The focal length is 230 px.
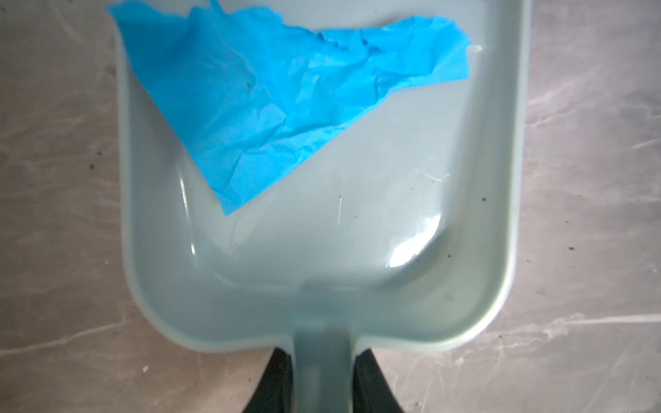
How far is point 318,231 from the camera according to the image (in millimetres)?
93

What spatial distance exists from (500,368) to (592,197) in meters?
0.083

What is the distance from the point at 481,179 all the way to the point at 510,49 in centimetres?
4.6

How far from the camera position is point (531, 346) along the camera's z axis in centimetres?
10.9

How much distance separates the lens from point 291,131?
8.0 cm

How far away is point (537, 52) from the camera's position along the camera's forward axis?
8.8cm

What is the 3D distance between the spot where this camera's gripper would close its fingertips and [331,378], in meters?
0.020

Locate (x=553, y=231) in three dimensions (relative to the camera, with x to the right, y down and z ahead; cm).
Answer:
(10.0, 1.2, 10.0)

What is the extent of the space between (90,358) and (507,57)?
203mm

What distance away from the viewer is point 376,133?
89 mm

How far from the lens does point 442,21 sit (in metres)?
0.082

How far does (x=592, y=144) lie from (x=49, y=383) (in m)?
0.247

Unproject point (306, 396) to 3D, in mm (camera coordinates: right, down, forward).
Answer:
(-5, 58, 74)

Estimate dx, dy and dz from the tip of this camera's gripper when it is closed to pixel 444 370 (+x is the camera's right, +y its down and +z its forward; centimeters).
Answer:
(5.8, 2.3, 1.5)

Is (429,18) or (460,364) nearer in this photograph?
(429,18)

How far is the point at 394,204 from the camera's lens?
0.305 feet

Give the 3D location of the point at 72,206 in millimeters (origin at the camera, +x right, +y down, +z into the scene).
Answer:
(-95, 1, 88)

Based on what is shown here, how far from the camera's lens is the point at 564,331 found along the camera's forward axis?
0.109 meters

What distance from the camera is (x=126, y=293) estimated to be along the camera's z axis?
9.5 cm

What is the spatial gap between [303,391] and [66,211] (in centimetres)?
10.7

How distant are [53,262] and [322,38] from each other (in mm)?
131

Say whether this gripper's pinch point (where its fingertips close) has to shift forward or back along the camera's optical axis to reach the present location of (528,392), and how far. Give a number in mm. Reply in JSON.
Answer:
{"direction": "forward", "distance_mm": 19}

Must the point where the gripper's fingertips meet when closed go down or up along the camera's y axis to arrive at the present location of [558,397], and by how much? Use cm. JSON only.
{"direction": "down", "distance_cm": 4.0}

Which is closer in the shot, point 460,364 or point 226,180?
point 226,180
